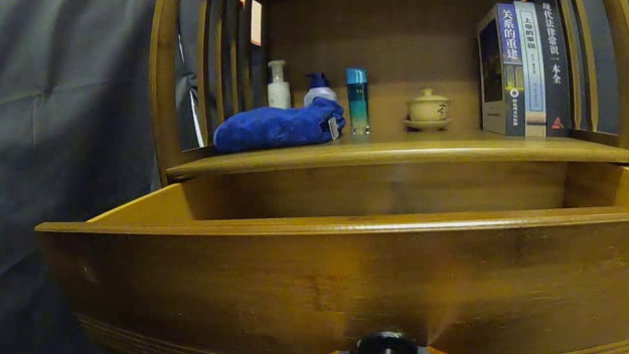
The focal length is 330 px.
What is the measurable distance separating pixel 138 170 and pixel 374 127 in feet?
2.60

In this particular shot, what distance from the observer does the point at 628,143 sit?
0.820ft

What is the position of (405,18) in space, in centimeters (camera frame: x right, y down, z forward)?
(17.9, -41.9, 64.8)

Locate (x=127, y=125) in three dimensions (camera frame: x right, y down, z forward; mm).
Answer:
(-629, -215, 959)

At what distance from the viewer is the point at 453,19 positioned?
2.016ft

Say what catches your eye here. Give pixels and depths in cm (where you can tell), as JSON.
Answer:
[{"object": "blue-capped bottle", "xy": [319, 89], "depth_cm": 67.1}, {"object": "small lidded ceramic cup", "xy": [428, 109], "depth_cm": 57.5}, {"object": "dark round drawer knob", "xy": [383, 348]}, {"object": "teal bottle", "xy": [356, 102], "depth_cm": 67.0}, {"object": "countertop", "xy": [437, 150], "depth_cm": 32.3}, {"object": "wooden drawer", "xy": [396, 278]}]

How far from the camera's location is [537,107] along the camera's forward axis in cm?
42.8

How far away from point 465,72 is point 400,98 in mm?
159

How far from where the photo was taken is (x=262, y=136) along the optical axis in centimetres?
50.4

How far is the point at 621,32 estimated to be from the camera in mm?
224

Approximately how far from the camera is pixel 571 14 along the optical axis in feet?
1.18

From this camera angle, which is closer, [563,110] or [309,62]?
[563,110]

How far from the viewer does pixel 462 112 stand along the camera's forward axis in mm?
651

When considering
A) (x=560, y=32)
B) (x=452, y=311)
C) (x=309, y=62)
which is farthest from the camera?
(x=309, y=62)

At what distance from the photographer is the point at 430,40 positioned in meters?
0.64

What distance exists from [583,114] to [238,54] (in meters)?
0.64

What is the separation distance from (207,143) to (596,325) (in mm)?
556

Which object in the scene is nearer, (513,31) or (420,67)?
(513,31)
